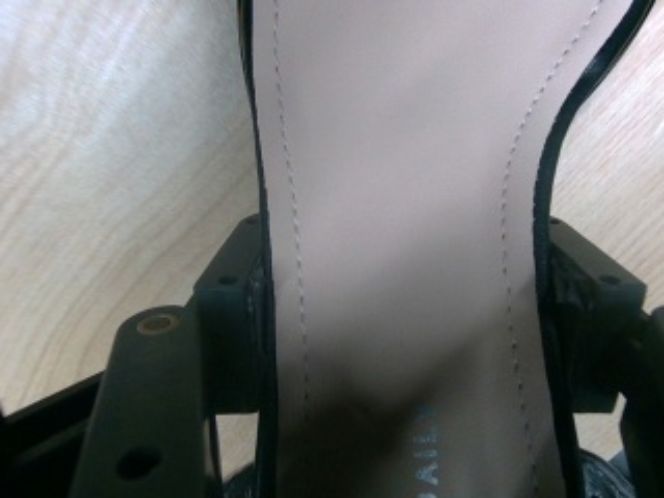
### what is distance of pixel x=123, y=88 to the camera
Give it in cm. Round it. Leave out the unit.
11

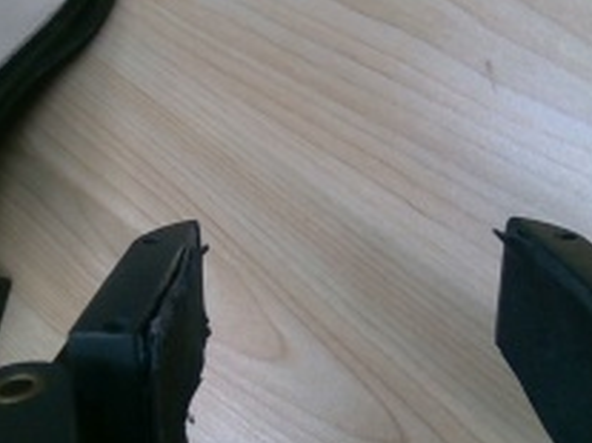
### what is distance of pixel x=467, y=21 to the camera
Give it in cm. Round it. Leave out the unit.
19

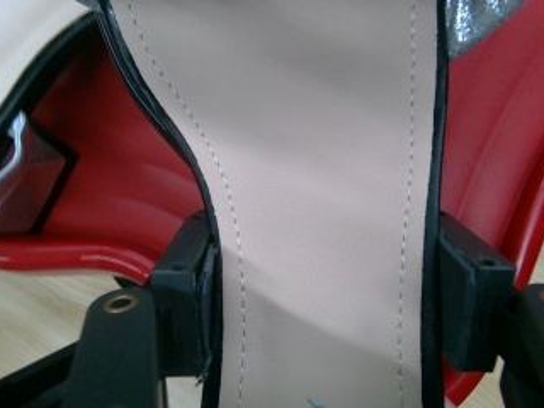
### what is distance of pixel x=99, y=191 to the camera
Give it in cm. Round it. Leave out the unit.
18

